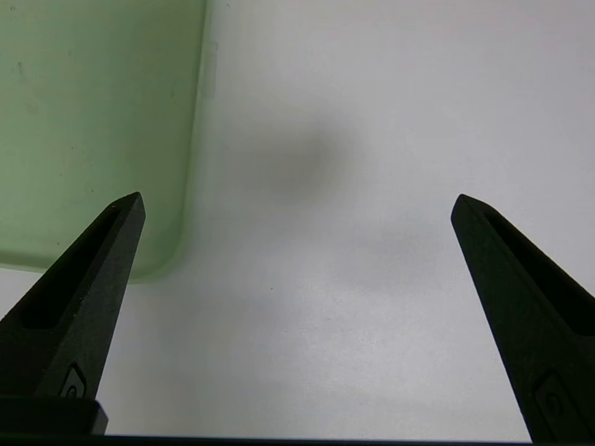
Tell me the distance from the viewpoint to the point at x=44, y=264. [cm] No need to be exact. 23
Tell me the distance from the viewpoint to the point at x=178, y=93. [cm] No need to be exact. 23
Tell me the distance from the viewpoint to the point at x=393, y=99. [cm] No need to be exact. 24
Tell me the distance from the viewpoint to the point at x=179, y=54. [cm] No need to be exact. 23
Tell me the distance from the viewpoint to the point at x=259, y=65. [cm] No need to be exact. 24
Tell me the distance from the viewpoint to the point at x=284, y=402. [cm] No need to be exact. 24
